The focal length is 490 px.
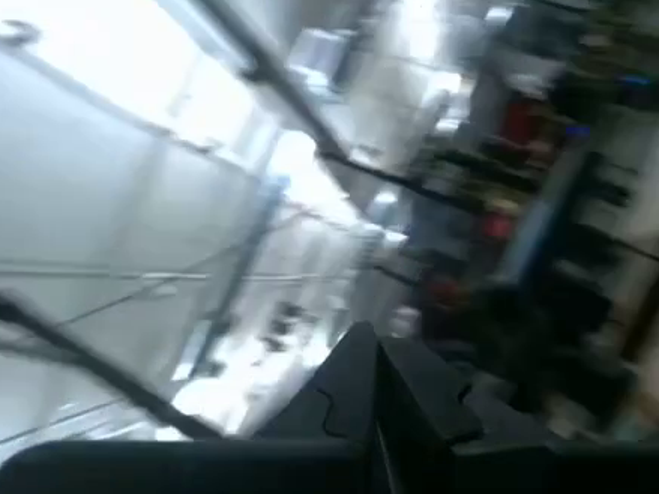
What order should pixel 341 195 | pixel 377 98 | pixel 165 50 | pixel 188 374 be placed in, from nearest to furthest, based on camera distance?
pixel 165 50
pixel 188 374
pixel 377 98
pixel 341 195

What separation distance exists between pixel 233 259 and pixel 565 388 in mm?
3236

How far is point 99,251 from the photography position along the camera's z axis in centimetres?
276.8

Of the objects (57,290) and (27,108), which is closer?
(27,108)

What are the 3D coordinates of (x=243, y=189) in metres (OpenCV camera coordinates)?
(-0.628, -0.418, 3.580)

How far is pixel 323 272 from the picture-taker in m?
4.794

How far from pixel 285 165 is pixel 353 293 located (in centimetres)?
170.5

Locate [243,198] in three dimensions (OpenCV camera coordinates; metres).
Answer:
(-0.635, -0.356, 3.622)

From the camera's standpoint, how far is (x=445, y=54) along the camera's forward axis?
437.2 centimetres

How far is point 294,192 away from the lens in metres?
4.071

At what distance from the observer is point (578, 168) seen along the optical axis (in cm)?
112.3

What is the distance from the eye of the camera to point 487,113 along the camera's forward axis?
174.03 inches

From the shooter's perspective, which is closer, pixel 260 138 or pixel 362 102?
pixel 260 138

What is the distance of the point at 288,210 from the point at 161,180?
52.49 inches

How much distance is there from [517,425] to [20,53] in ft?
8.400

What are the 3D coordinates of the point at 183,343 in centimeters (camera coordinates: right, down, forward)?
(-109.9, 72.5, 365.6)

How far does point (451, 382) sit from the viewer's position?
75 mm

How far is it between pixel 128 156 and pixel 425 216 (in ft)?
8.599

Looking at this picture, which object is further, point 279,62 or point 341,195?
point 341,195

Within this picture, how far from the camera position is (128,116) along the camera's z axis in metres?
2.589

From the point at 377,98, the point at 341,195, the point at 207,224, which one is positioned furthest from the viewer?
the point at 341,195

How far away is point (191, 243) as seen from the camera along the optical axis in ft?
10.988

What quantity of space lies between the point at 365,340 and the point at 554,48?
4763 millimetres
